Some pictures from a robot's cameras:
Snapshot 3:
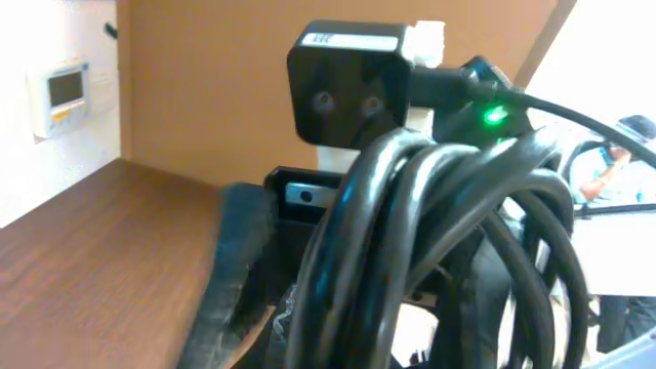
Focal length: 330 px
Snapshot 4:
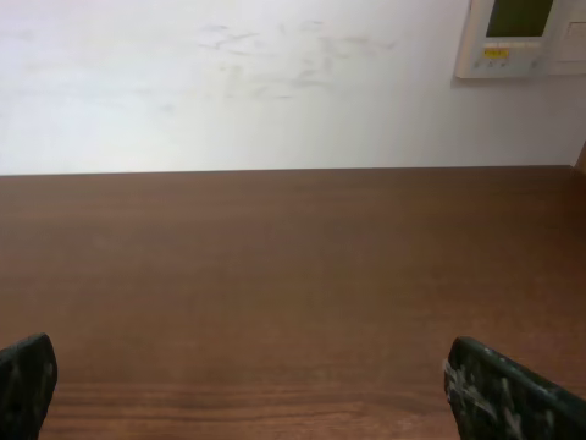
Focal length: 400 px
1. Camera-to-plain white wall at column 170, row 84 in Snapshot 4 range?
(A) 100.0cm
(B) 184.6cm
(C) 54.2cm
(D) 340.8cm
(C)
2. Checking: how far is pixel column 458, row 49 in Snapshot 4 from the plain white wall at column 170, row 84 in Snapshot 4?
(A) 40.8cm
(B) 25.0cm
(A)
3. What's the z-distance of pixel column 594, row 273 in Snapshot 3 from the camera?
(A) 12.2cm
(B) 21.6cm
(B)
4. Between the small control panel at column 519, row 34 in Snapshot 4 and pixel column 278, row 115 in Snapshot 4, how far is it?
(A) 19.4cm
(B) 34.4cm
(B)
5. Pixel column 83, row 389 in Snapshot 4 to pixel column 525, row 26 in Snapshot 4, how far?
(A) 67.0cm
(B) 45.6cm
(A)
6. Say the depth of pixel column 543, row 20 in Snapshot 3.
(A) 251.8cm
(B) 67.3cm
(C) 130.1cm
(B)
